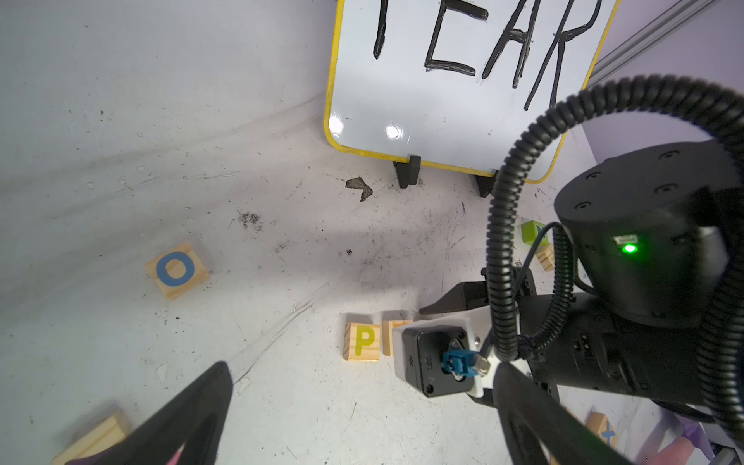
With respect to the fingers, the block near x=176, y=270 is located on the left.
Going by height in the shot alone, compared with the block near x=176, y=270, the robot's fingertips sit lower.
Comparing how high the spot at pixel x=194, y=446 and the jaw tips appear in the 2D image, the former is lower.
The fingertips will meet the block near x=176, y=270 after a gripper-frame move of 5.5 inches to the left, 1.0 inches down and 3.9 inches forward.
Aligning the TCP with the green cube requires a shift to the right.
